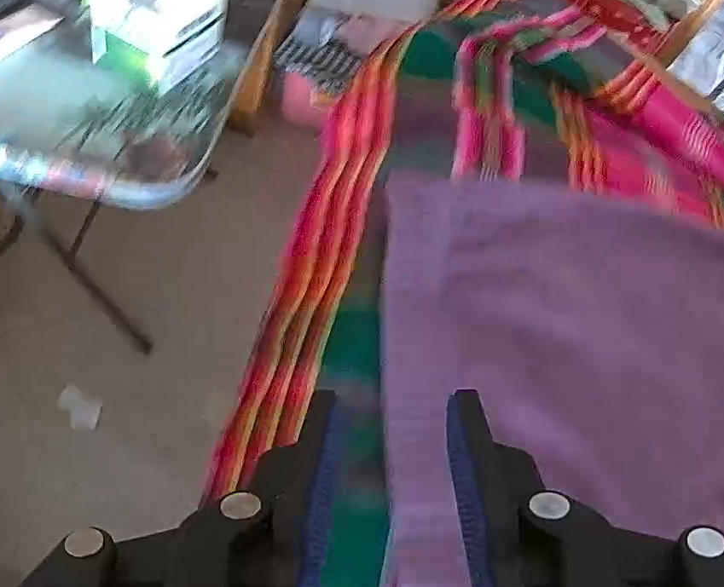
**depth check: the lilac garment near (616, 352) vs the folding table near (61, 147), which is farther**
folding table

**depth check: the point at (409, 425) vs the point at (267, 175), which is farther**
point at (267, 175)

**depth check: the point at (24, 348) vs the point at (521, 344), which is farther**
point at (24, 348)

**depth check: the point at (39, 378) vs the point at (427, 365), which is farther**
point at (39, 378)

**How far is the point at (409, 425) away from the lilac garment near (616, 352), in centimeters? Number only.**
10.6

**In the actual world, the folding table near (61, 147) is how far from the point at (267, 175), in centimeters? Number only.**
76.2

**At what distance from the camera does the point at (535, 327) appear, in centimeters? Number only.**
20.8

